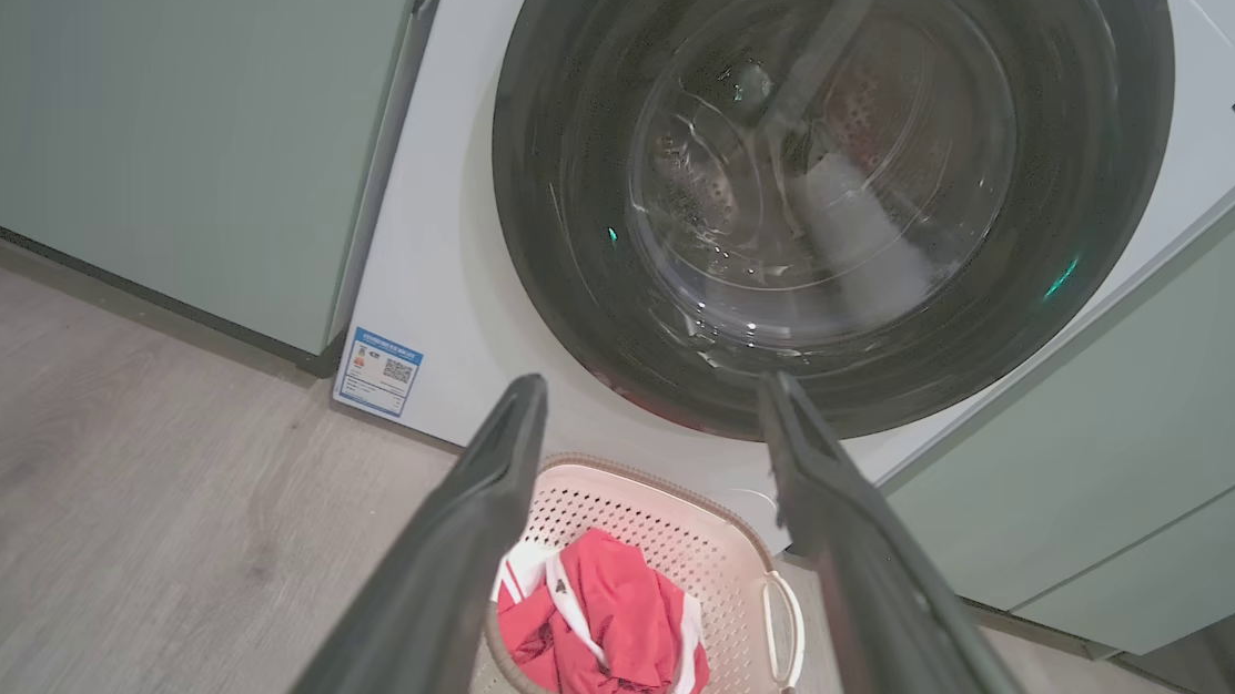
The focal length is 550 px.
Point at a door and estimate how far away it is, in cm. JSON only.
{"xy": [583, 272], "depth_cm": 46.6}
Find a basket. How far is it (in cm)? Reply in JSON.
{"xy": [725, 527], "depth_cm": 62.3}
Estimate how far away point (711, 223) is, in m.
0.501
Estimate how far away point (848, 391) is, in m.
0.531
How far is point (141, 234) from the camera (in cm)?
49.2
